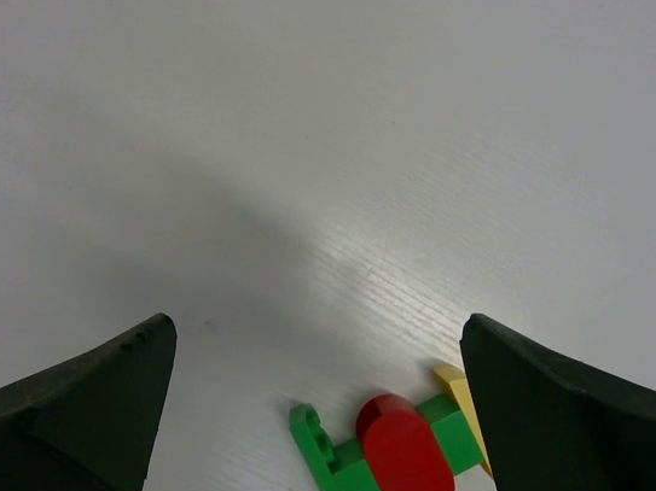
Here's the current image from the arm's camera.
What's the green lego @ (447, 422)'s width? Answer: roughly 1.9 centimeters
How far does the green lego @ (447, 422) lie from the point of view of this shot? Answer: roughly 24.9 centimeters
What distance separates the pale yellow lego @ (451, 378) from the camera? Answer: roughly 25.7 centimeters
